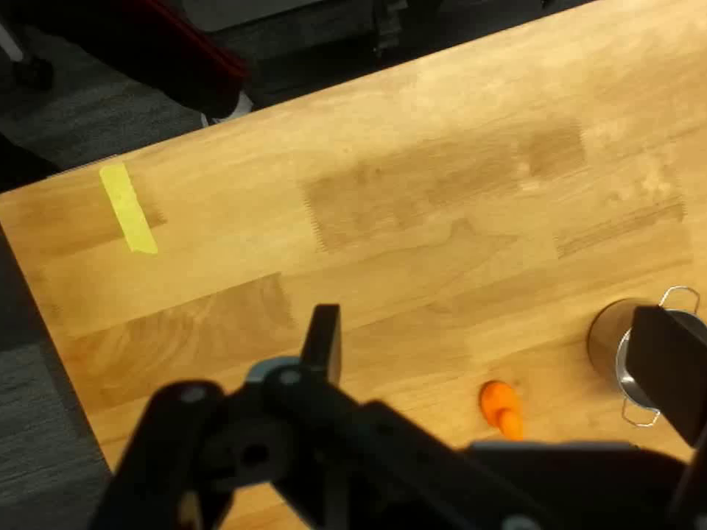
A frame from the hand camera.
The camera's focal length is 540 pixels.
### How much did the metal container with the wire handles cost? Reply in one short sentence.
I can't tell its price from the photo.

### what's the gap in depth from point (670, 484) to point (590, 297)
44.5 cm farther.

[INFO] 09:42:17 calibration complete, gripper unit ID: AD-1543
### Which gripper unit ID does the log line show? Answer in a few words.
AD-1543

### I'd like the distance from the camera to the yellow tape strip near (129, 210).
Around 52.3 cm.

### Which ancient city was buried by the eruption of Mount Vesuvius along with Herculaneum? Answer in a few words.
Pompeii

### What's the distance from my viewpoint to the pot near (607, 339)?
Maybe 49.6 cm.

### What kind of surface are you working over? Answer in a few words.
A light wooden tabletop

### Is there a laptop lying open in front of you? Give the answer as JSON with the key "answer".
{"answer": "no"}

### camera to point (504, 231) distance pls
52.1 cm.

